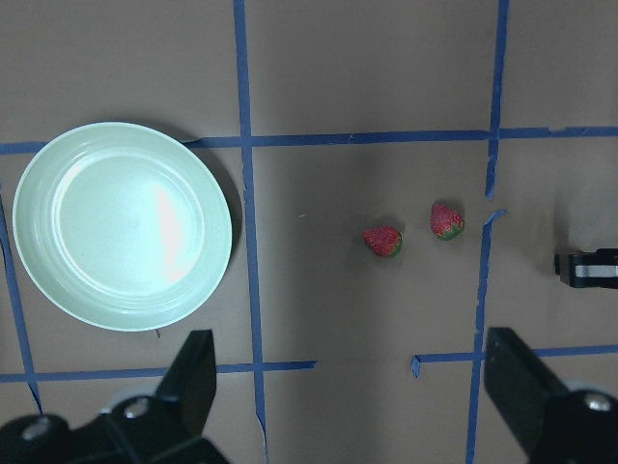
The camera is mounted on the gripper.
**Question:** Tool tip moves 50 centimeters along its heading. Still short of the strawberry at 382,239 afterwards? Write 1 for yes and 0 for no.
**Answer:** 0

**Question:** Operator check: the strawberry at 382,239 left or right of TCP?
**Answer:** right

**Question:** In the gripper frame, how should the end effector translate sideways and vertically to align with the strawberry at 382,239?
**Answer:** right: 4.5 centimeters, down: 2.6 centimeters

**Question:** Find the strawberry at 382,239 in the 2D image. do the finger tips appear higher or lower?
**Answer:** lower

